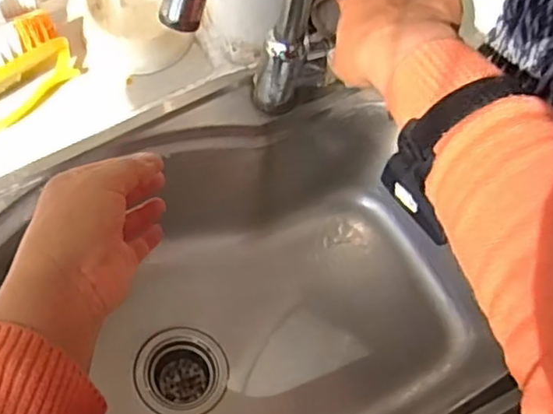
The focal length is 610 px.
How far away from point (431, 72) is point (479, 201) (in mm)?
91

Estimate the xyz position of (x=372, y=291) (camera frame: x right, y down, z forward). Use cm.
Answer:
(11.7, 11.2, 79.0)

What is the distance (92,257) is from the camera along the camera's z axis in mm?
307

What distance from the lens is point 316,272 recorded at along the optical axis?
0.78m

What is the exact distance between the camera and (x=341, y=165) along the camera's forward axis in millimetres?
747

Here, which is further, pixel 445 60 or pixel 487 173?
pixel 445 60

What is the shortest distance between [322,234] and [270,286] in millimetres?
90

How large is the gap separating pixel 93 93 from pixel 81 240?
35.8 centimetres

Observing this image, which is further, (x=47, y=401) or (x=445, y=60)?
(x=445, y=60)

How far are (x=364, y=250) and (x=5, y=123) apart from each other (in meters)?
0.44

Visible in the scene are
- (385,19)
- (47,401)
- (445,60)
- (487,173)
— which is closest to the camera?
(47,401)

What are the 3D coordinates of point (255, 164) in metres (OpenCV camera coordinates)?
(-0.029, -0.044, 0.730)

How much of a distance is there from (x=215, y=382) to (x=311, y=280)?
0.18 m

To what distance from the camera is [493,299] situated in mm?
330

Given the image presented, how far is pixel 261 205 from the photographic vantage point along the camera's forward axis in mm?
751

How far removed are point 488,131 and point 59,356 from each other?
0.25 metres

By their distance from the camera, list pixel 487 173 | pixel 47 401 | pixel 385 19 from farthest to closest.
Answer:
pixel 385 19 > pixel 487 173 > pixel 47 401

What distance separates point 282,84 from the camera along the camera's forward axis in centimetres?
61.1

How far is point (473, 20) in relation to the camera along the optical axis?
2.025ft

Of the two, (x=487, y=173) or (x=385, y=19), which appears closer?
(x=487, y=173)

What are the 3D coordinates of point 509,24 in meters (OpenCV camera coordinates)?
(0.159, -0.121, 0.496)

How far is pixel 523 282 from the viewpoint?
12.34 inches

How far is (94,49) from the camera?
0.64 m
